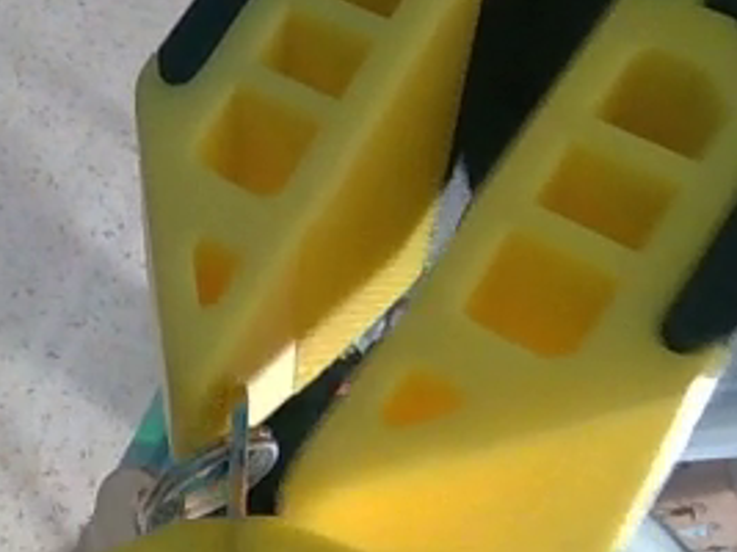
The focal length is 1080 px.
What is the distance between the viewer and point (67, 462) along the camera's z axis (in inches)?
18.93

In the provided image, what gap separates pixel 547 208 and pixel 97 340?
1.430 ft

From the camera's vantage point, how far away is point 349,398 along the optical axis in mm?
97

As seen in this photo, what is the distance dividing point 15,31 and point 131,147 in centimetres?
8.7

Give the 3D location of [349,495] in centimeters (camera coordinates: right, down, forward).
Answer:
(-0.2, 1.9, 9.5)

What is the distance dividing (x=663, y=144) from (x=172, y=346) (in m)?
0.05

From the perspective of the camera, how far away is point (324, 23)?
114mm

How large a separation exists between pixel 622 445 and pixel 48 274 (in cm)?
43.7

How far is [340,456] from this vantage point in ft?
0.31

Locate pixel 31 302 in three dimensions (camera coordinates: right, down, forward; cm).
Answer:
(-15.7, 1.2, 48.8)

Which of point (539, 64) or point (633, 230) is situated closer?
point (633, 230)

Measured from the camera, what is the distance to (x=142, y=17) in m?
0.60

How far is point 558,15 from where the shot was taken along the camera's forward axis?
0.460ft

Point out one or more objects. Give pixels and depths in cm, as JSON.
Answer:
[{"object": "key", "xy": [213, 481], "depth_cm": 10.2}]

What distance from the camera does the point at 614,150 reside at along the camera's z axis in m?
0.10

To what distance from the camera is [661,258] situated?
10.0 centimetres

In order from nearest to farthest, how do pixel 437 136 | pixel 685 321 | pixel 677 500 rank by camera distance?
pixel 685 321 → pixel 437 136 → pixel 677 500

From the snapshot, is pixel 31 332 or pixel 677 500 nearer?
pixel 31 332
